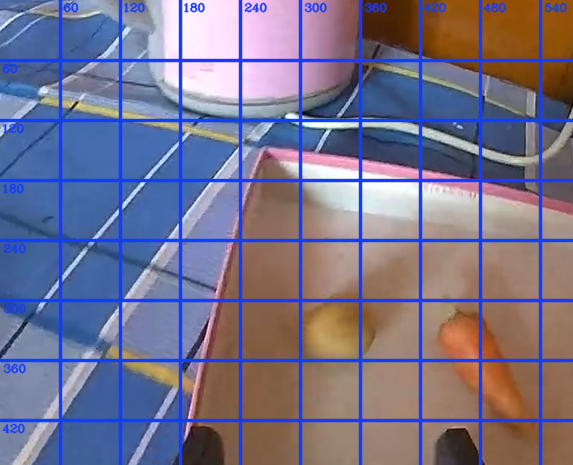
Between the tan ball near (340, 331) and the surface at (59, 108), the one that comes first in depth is the tan ball near (340, 331).
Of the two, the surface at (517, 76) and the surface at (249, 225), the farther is the surface at (517, 76).
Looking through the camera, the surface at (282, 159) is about 26 centimetres away.
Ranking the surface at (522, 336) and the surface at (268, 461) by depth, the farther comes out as the surface at (522, 336).
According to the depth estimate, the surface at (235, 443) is 17 centimetres from the camera.
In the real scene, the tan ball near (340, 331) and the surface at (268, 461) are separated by 6 centimetres, point to point.
